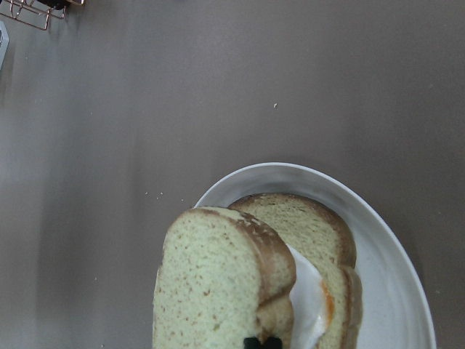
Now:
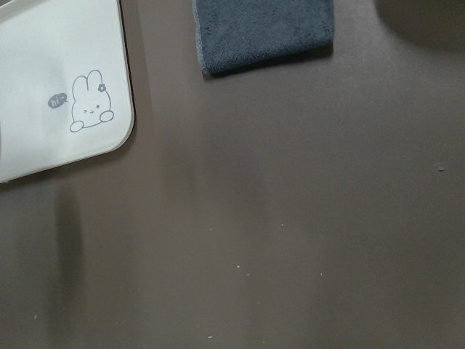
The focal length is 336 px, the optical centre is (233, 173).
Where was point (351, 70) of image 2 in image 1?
out of view
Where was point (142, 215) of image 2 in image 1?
out of view
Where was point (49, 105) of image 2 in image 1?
out of view
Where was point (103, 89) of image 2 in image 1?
out of view
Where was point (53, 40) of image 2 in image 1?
out of view
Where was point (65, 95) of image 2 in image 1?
out of view
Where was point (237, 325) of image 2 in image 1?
out of view
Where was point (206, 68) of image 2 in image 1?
out of view
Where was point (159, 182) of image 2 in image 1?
out of view
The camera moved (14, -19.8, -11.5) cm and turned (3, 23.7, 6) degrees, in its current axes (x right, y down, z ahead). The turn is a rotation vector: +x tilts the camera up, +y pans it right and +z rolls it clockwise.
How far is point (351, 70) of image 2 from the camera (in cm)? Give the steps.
Match in image 1: out of view, so can't triangulate
Depth by eye ≈ 28.6 cm
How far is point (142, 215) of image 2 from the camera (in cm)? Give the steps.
Match in image 1: out of view, so can't triangulate
Depth by eye ≈ 34.2 cm
